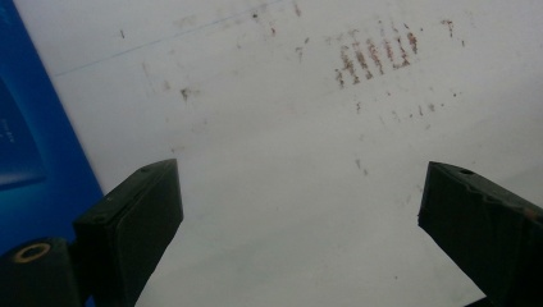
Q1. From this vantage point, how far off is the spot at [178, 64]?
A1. 0.20 meters

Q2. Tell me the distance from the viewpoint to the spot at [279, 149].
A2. 0.22 meters

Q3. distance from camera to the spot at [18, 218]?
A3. 0.13 meters

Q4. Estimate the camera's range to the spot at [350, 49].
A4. 0.21 meters

